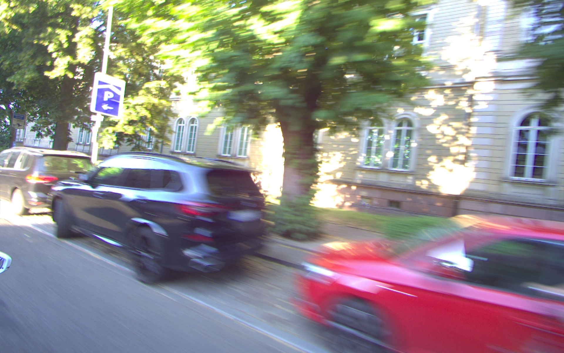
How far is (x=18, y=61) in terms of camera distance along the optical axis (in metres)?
11.6

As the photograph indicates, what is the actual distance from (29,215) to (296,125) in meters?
7.11

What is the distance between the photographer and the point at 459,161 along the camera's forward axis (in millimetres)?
16404

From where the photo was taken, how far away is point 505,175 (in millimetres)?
14871

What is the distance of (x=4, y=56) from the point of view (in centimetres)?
1148

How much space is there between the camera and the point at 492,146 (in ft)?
50.0

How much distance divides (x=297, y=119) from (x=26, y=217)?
22.9 feet

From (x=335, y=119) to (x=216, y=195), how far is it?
398cm

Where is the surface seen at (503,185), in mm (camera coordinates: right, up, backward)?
(11287, -54, -14825)

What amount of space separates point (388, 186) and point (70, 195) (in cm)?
1655

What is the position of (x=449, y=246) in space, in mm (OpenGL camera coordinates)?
(1428, -517, -2489)

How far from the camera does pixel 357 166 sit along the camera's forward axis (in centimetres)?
1928

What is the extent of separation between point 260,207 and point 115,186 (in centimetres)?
237

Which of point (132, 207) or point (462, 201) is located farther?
point (462, 201)

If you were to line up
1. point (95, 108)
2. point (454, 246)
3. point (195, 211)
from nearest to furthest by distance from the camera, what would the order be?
point (454, 246) < point (195, 211) < point (95, 108)

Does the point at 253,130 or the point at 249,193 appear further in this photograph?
the point at 253,130

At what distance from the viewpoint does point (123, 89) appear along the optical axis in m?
14.3

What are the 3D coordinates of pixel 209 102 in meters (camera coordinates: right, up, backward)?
(-2.05, 2.19, -8.11)

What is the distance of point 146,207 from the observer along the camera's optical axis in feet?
12.2

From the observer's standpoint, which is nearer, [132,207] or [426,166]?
[132,207]

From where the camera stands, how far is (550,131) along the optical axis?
633 cm

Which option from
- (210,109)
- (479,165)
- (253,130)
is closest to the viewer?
(210,109)

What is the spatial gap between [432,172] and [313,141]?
12291 mm
